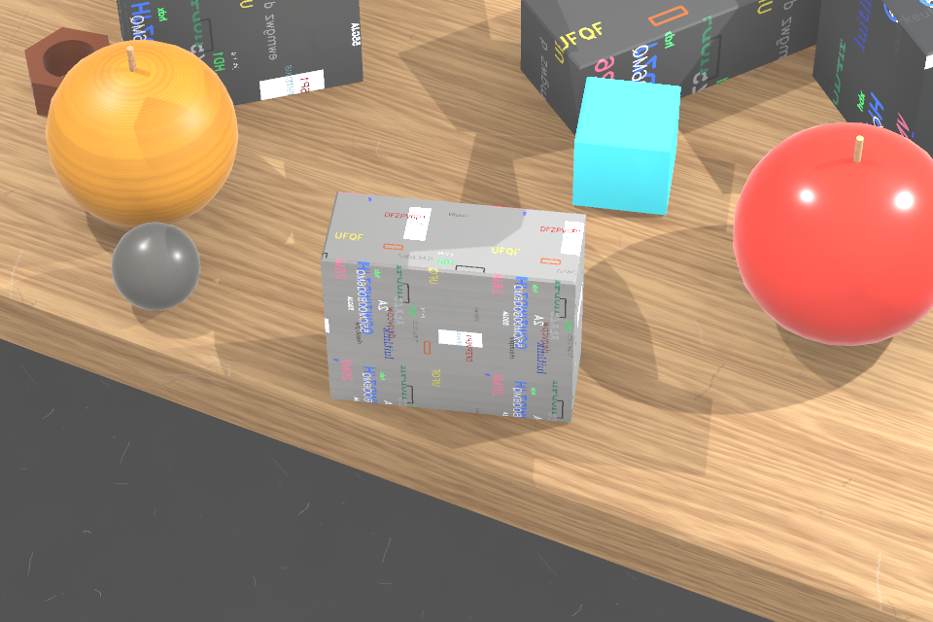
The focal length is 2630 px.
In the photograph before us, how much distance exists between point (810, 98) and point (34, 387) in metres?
0.896

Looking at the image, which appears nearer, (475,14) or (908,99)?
(908,99)

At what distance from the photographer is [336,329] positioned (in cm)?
87.8

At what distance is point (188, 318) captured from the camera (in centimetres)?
93.2

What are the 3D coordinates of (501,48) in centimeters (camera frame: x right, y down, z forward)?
(1.3, -10.3, 102.5)

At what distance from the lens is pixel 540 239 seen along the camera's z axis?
858 millimetres

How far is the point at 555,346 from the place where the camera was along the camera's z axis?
86.9cm

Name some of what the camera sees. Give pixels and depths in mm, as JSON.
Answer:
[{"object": "ball", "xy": [155, 266], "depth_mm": 912}, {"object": "cube", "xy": [626, 145], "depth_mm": 940}]

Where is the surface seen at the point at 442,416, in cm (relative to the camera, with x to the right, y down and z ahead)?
(-0.8, 3.6, 90.1)

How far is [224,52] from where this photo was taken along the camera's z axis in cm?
98.3

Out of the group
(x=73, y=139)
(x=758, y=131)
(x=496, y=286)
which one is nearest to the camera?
(x=496, y=286)

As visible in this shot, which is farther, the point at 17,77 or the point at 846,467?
the point at 17,77

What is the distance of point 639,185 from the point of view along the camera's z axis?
3.126 feet

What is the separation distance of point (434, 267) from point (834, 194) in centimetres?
13.7

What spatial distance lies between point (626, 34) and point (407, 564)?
0.760 metres

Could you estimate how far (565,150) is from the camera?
98.7 cm

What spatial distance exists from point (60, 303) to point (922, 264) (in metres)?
0.304

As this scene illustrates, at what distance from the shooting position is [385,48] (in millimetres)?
1025
